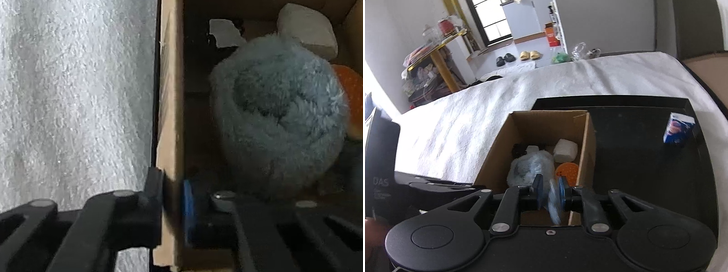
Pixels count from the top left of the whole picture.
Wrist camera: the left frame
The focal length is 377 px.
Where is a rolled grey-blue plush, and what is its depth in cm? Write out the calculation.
Pixel: (275, 115)
Endpoints: (216, 134), (345, 94)
Apparent span = sqrt((345 - 216)**2 + (134 - 94)**2) = 135 px
True span ~ 6.9 cm
Distance = focal length * true span / apparent span = 377 * 6.9 / 135 = 19.3 cm
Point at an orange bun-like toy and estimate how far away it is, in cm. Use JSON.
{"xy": [358, 100], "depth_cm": 21.8}
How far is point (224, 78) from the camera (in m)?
0.197
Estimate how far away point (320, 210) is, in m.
0.090
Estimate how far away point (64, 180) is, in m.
0.227
